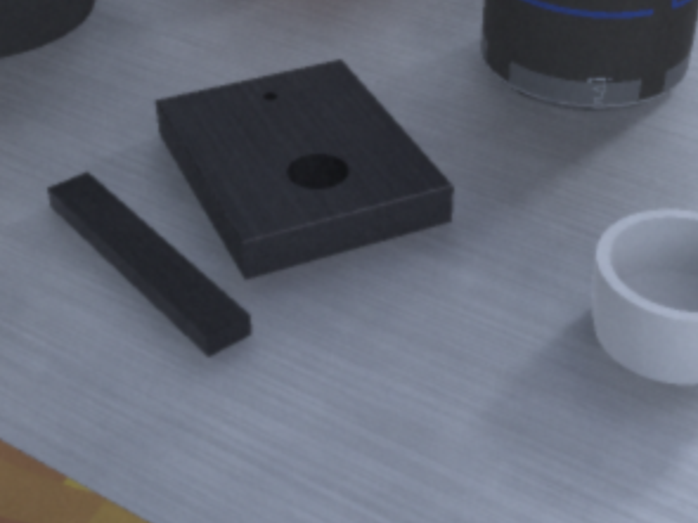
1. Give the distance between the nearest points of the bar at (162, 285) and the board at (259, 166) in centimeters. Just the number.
1.1
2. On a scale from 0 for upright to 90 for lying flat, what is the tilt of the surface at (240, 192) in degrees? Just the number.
90
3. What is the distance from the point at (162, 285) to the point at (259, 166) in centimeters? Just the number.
5.3
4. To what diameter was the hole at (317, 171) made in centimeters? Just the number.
1.8
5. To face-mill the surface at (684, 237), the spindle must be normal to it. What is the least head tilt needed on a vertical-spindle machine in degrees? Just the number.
88
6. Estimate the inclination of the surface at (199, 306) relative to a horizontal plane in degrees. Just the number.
0
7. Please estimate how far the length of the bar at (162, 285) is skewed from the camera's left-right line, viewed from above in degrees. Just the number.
51
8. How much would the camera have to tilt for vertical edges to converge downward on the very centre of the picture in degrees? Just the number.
51
